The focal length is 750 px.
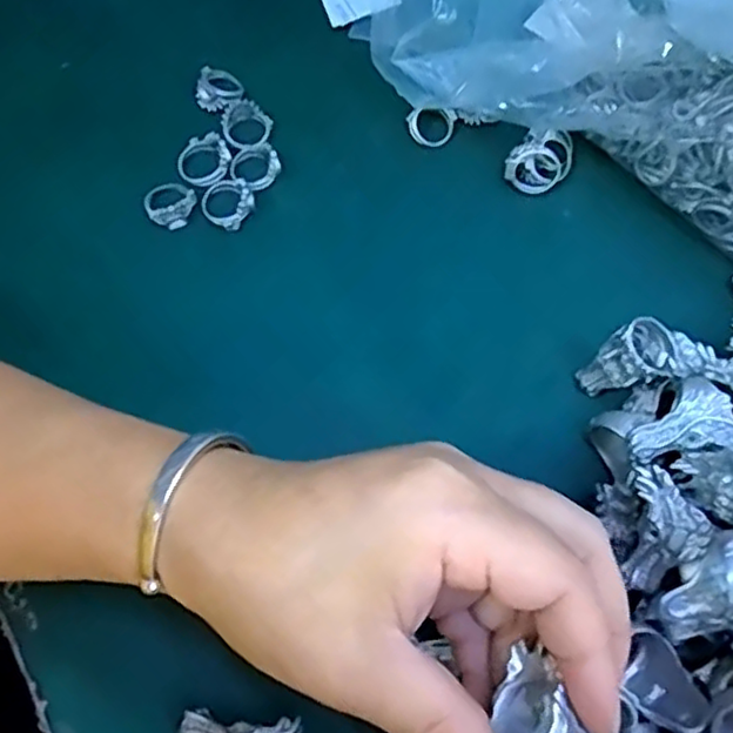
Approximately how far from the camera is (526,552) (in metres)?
0.182

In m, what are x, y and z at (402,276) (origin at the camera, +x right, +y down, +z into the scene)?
(0.015, -0.039, 0.324)

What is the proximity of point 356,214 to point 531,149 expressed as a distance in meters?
0.081

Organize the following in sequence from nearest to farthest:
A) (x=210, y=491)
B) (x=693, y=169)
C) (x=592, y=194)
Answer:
(x=210, y=491) → (x=693, y=169) → (x=592, y=194)

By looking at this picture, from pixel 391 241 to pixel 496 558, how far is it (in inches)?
7.17

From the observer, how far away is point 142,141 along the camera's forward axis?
342mm

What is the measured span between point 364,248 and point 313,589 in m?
0.179

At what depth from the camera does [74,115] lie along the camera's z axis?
0.352 metres

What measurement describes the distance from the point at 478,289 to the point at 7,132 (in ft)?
0.757

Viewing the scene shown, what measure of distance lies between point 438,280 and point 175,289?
0.111 metres

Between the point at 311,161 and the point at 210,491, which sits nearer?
the point at 210,491

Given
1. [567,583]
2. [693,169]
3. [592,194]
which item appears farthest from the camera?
[592,194]

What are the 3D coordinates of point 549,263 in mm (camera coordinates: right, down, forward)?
(79, -45, 327)

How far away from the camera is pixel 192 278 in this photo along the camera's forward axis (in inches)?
12.52

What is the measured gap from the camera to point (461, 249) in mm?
329

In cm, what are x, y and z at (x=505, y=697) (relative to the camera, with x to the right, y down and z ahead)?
(3.8, 9.0, 20.4)

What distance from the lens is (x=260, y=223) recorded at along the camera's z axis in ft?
1.072

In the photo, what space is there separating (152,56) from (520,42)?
17.6 cm

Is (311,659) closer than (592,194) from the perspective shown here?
Yes

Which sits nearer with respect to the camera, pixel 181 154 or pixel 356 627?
pixel 356 627

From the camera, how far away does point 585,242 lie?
330 millimetres

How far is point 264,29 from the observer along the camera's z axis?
37.1 centimetres

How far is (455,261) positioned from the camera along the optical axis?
327 millimetres
